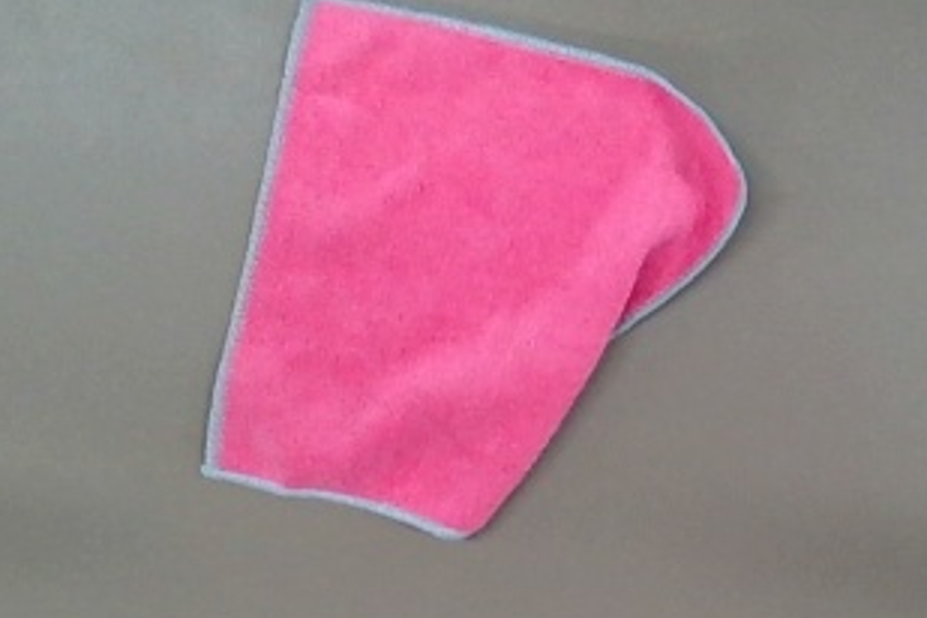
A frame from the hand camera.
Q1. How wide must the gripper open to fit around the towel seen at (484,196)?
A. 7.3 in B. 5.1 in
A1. A.

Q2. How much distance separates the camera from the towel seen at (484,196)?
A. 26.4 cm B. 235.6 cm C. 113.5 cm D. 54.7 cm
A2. D.

